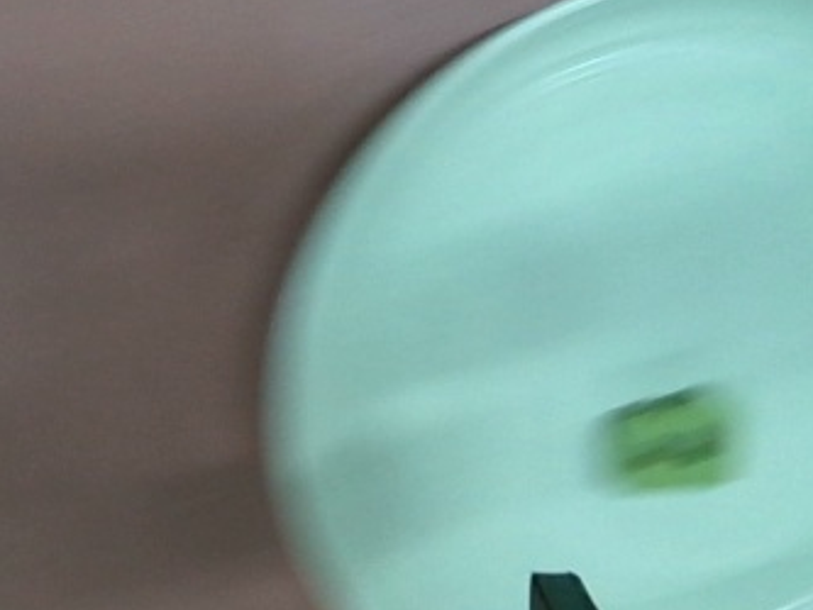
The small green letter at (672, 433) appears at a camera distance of 0.239 m.
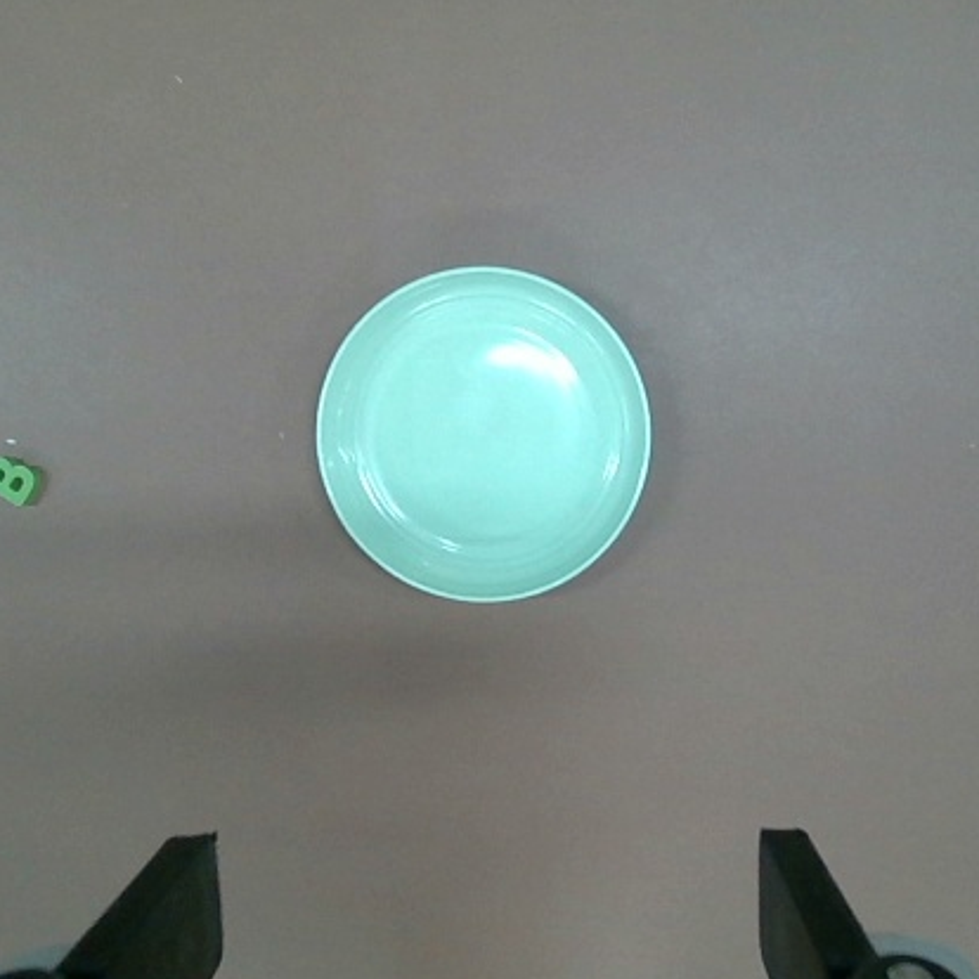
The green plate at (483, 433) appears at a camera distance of 0.562 m.
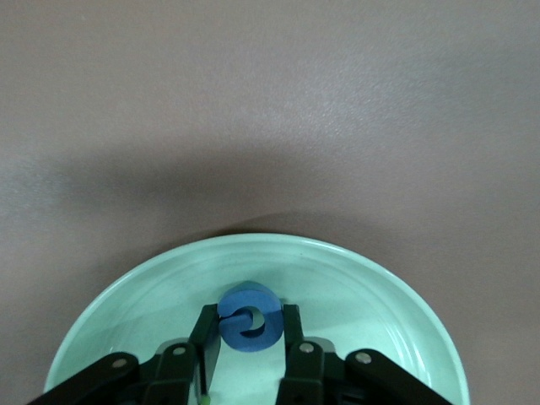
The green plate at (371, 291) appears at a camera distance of 0.160 m.
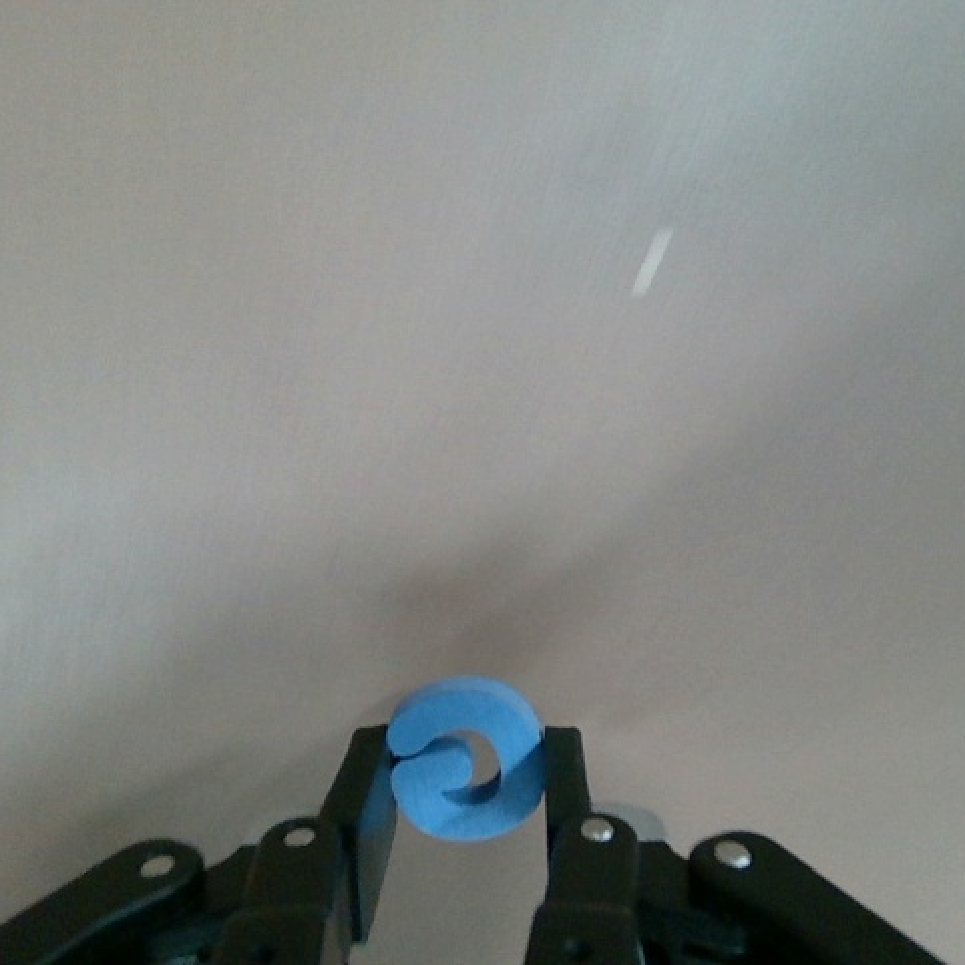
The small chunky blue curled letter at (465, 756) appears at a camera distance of 0.147 m.
